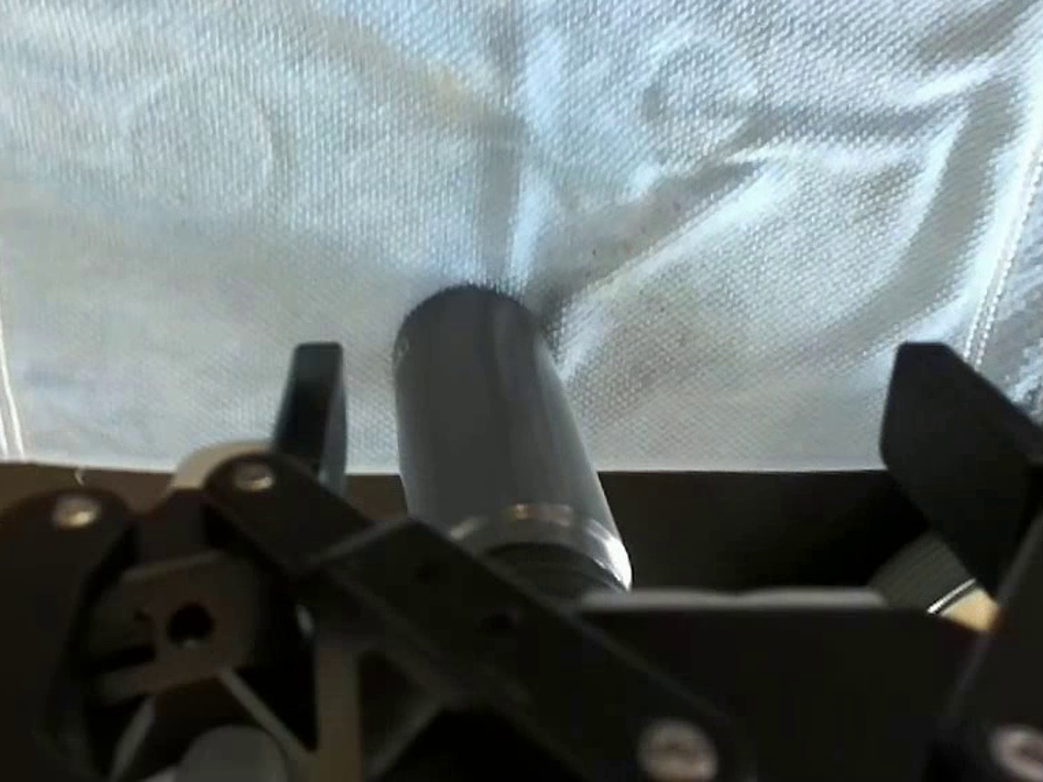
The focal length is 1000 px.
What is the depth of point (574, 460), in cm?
41.6
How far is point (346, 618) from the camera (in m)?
0.091
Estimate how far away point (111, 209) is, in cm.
50.3
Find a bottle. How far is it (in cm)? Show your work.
Pixel: (484, 414)
Edge pixels: (404, 490), (575, 423)
Size in pixels = sqrt((575 - 404)**2 + (490 - 423)**2) = 184 px
Actual size ~ 8.0 cm
Distance = focal length * actual size / size in pixels = 1000 * 8.0 / 184 = 43.5 cm
